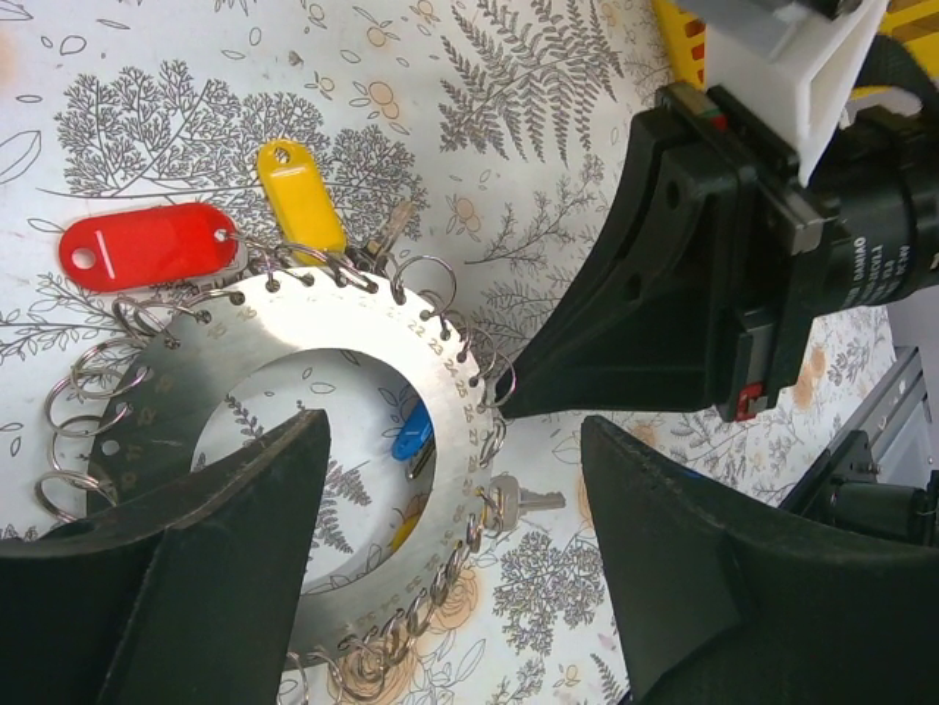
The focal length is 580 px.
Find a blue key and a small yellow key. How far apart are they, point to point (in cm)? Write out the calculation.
Blue key: at (415, 434), depth: about 21.9 cm
Small yellow key: at (291, 182), depth: about 20.9 cm
Offset in the image plane: about 10.3 cm
Depth offset = 21.9 - 20.9 = 1.0 cm
Distance = sqrt(offset in the image plane^2 + depth offset^2) = sqrt(10.3^2 + 1.0^2) = 10.3 cm
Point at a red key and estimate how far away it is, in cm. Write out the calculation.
Position in the image: (154, 246)
Opposite edges: (142, 211), (153, 283)
Apparent span = sqrt((153 - 142)^2 + (283 - 211)^2) = 73 px
Physical span: about 2.1 cm
Depth = focal length * physical span / apparent span = 580 * 2.1 / 73 = 16.7 cm
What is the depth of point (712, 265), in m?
0.17
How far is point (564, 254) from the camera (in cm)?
30.1
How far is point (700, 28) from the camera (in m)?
0.35
